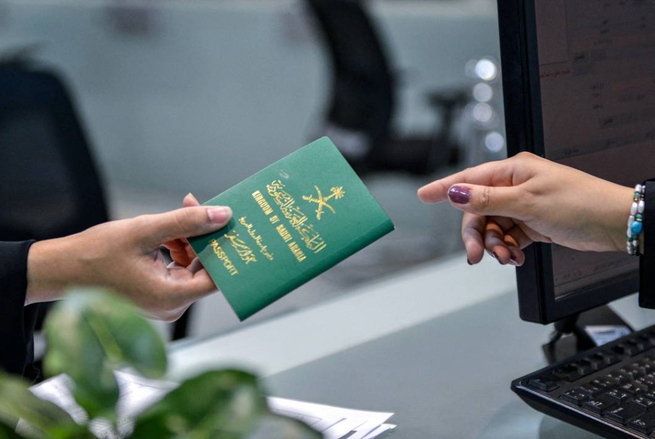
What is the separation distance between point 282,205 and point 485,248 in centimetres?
23

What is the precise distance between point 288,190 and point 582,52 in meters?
0.29

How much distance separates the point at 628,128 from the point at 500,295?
374 millimetres

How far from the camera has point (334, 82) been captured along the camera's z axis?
3.02m

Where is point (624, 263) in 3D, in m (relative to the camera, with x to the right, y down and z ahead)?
(0.29, 0.04, 0.77)

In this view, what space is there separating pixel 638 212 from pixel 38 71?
95 cm

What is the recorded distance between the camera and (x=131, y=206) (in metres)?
4.23

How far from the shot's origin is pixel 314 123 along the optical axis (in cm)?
391

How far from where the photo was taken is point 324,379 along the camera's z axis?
0.78 m

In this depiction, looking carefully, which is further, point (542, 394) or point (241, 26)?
point (241, 26)

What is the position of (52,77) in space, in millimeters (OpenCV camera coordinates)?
(-430, -221, 1238)

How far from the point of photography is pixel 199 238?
0.60 m

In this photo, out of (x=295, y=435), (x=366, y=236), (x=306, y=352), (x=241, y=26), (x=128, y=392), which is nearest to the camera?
(x=295, y=435)

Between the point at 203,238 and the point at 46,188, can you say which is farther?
the point at 46,188

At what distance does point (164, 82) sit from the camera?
434cm

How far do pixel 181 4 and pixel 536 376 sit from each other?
388 centimetres

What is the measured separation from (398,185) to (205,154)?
1.20 m

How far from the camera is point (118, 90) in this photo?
452cm

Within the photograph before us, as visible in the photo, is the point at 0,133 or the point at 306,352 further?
the point at 0,133

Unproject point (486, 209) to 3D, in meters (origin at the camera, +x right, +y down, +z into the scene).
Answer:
(0.13, -0.01, 0.66)

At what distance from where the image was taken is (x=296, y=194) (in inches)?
24.0

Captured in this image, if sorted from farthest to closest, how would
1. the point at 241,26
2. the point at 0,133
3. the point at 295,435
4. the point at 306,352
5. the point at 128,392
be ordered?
the point at 241,26 → the point at 0,133 → the point at 306,352 → the point at 128,392 → the point at 295,435

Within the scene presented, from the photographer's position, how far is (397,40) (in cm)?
365
